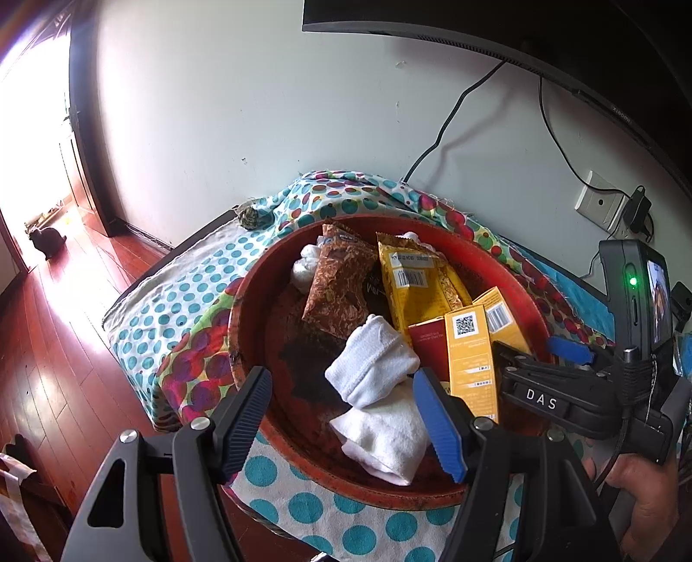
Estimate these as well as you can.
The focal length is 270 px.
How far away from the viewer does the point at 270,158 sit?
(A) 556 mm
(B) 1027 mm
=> (A) 556 mm
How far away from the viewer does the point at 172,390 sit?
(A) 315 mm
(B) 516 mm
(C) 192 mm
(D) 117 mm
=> (C) 192 mm
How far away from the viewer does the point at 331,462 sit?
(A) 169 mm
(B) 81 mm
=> (A) 169 mm
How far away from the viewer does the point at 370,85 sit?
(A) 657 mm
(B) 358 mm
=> (B) 358 mm
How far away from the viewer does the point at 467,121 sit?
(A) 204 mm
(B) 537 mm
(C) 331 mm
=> (C) 331 mm
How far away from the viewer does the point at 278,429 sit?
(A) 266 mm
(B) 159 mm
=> (B) 159 mm
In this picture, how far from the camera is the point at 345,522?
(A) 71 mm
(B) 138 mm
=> (B) 138 mm
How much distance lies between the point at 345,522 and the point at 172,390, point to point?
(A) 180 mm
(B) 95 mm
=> (A) 180 mm
